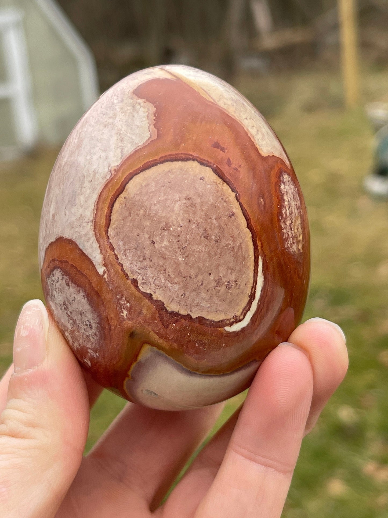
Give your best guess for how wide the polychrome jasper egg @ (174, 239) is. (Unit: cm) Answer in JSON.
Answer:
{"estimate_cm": 6.4}
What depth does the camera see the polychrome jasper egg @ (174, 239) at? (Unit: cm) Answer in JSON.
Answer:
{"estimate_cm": 18.6}
